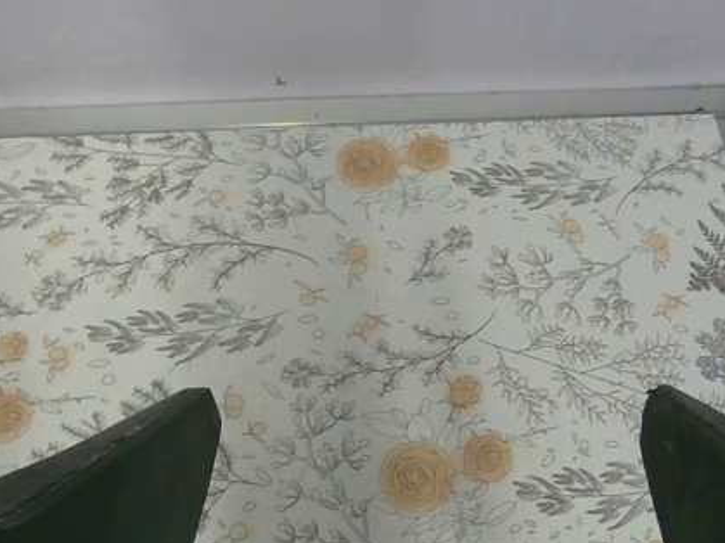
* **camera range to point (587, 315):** 44.7 centimeters
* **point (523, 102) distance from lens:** 53.2 centimeters
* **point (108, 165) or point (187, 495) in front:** point (187, 495)
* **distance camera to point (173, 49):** 47.8 centimeters
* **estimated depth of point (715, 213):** 48.3 centimeters
